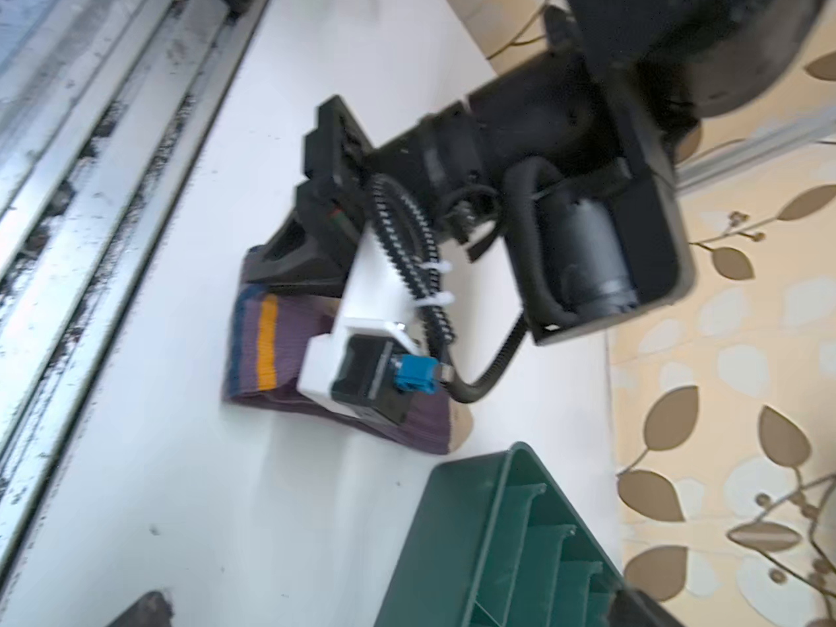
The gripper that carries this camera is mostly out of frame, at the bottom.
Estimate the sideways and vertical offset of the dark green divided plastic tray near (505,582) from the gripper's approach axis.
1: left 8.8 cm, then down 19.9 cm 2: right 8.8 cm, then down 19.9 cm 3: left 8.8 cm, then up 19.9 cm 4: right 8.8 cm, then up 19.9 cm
2
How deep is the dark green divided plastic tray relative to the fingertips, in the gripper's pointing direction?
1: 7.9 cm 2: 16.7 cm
2
